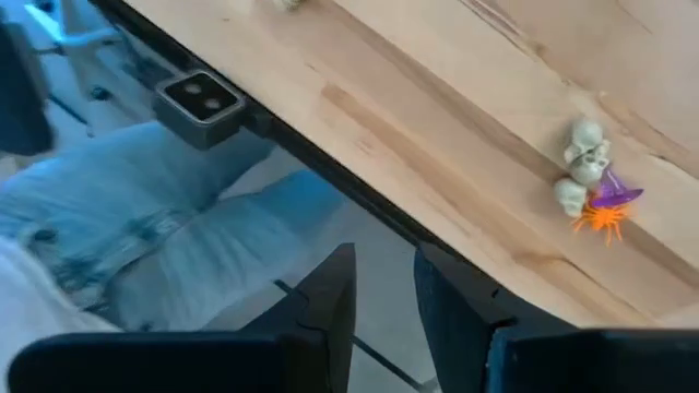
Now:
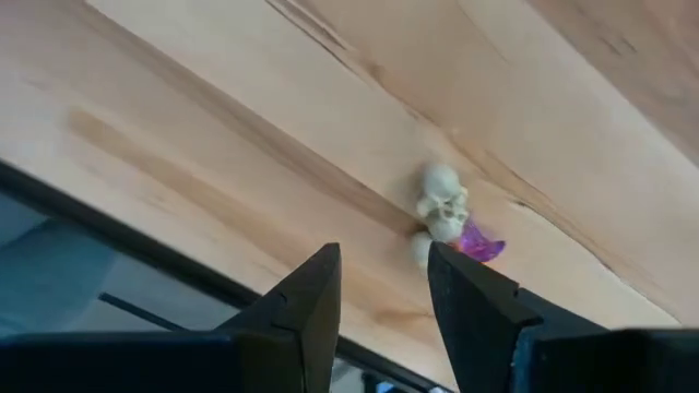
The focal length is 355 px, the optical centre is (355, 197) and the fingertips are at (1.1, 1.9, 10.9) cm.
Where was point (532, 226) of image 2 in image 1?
[672, 179]
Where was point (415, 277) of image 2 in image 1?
[556, 220]
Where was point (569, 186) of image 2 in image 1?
out of view
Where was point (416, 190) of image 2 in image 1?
[564, 140]
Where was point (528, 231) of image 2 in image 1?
[668, 183]
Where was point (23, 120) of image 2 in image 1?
[297, 90]
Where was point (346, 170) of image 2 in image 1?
[508, 127]
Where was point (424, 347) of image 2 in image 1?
[553, 289]
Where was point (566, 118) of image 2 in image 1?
out of view
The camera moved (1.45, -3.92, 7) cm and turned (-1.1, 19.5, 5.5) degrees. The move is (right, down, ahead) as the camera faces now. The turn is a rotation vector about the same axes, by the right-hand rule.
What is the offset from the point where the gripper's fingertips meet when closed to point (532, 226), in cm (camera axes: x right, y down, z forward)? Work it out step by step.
Match in image 1: (672, 179)
Lens distortion: small
With the camera's turn undone = (672, 179) rotated by (1.1, -19.5, -5.5) degrees = (498, 157)
Parallax in y = 157 - 226 = -69 px
Pixels from centre = 157 - 197 = -40 px
Depth = (focal length * move down - pixels from centre * move ahead) / parallax = (355 * (-3.92) - (-40) * 7) / (-69) = (-1391.6 - (-280)) / (-69) = -1111.6 / (-69) = 16.1 cm
Right of the camera = (x - centre x) * depth / focal length = (532 - 355) * 16.1 / 355 = 8.0 cm
Down from the camera = (y - centre y) * depth / focal length = (226 - 197) * 16.1 / 355 = 1.3 cm
Offset = (right, down, depth) - fingertips = (8.0, 1.3, 16.1) - (1.1, 1.9, 10.9) = (6.9, -0.6, 5.2) cm
Would the fingertips close on that exact spot? no
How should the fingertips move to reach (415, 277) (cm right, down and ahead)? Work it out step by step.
Match in image 1: (556, 220)
Lens distortion: small
With the camera's turn undone = (556, 220) rotated by (1.1, -19.5, -5.5) degrees = (419, 199)
Parallax in y = 199 - 277 = -78 px
Pixels from centre = 199 - 197 = 2 px
Depth = (focal length * move down - pixels from centre * move ahead) / parallax = (355 * (-3.92) - 2 * 7) / (-78) = (-1391.6 - 14) / (-78) = -1405.6 / (-78) = 18.0 cm
Right of the camera = (x - centre x) * depth / focal length = (415 - 355) * 18.0 / 355 = 3.0 cm
Down from the camera = (y - centre y) * depth / focal length = (277 - 197) * 18.0 / 355 = 4.1 cm
Offset = (right, down, depth) - fingertips = (3.0, 4.1, 18.0) - (1.1, 1.9, 10.9) = (1.9, 2.2, 7.1) cm
Would the fingertips close on that exact spot? no
